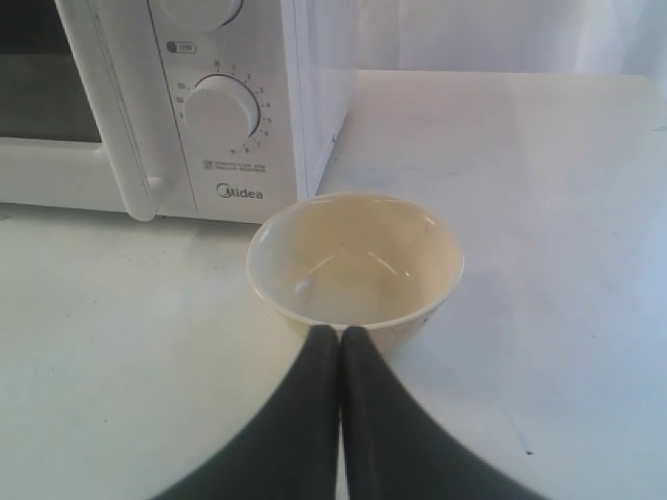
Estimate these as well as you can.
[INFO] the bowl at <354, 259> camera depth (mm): 383
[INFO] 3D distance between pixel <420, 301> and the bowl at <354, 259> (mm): 62
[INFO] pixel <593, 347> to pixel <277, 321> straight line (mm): 206
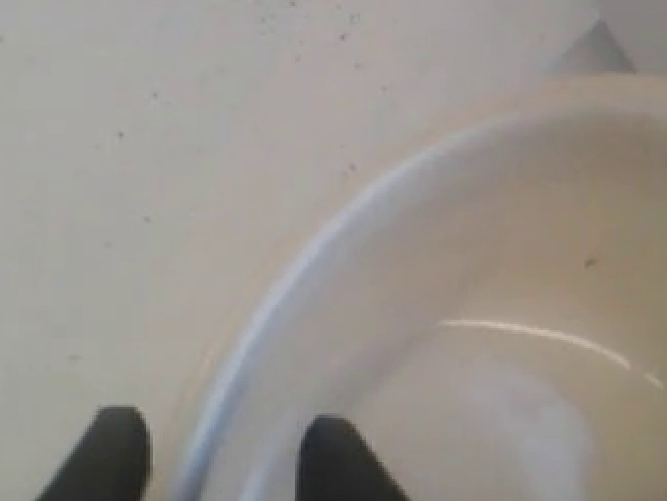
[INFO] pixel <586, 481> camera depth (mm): 165
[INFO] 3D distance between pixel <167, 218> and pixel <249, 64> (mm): 33
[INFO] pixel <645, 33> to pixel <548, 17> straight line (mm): 31
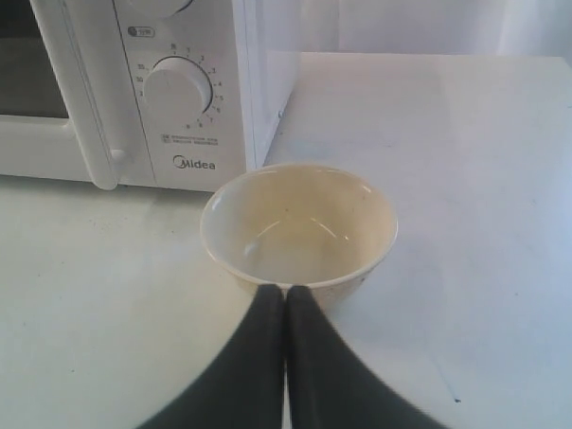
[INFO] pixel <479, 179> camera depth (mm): 460
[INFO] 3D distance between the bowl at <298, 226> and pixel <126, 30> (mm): 194
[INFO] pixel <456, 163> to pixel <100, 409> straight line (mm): 388
